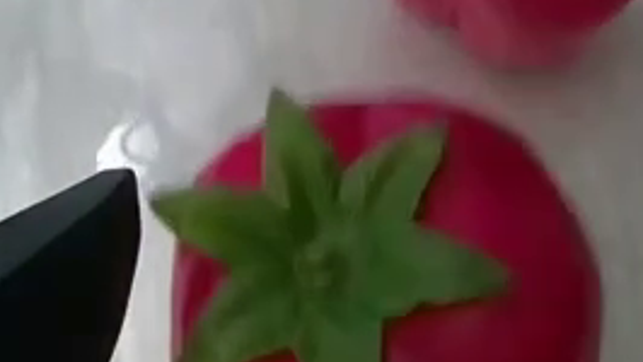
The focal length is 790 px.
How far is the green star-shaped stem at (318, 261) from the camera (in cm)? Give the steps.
Actual span ≈ 4.1 cm
Edge pixels: (163, 220), (469, 301)
Span in pixels = √((469 − 163)² + (301 − 220)²) = 317 px
Depth = focal length × actual span ÷ span in pixels = 790 × 4.1 ÷ 317 = 10.2 cm
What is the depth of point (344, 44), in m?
0.19
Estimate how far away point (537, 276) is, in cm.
9.9
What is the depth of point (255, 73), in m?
0.18
